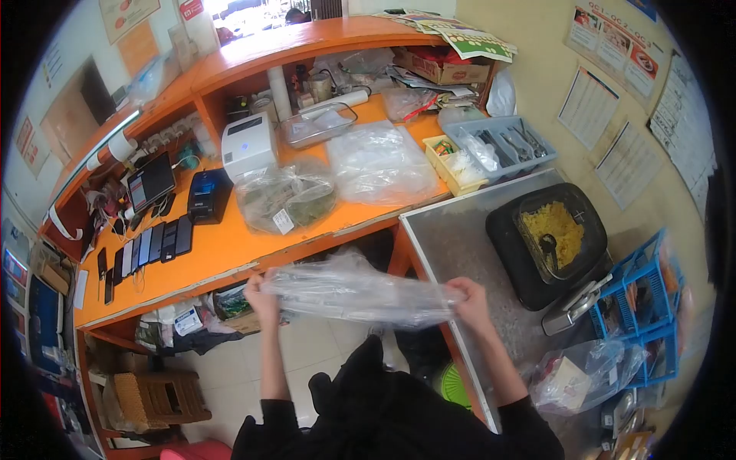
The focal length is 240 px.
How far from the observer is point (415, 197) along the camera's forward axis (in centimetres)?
68.5

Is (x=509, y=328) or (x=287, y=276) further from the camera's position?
(x=509, y=328)

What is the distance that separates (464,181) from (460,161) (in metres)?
0.07

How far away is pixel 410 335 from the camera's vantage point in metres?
1.11

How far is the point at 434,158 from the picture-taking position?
2.414 ft

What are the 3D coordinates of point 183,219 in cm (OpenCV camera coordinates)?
(-62.8, -3.1, 65.7)

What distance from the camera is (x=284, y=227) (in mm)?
594

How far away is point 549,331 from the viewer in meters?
0.45

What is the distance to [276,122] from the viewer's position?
0.87m

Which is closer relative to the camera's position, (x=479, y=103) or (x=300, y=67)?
(x=300, y=67)

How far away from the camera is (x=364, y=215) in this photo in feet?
2.22

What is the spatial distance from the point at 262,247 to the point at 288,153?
1.236 ft

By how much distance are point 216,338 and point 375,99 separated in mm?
1519

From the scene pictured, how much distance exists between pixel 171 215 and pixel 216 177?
0.881 feet

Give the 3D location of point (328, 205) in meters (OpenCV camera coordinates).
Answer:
(-0.096, -0.065, 0.668)

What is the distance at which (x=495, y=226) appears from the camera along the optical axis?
2.011ft

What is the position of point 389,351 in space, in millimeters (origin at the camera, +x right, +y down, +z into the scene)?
(140, 646, 1125)

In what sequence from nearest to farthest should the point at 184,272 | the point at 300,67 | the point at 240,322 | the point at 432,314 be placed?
the point at 432,314
the point at 184,272
the point at 300,67
the point at 240,322

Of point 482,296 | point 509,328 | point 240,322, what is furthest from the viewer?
point 240,322

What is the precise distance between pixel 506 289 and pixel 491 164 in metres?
0.43

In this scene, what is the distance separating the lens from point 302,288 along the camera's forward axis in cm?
40.7

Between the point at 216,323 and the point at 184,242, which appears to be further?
the point at 216,323

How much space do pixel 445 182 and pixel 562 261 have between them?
0.47 m
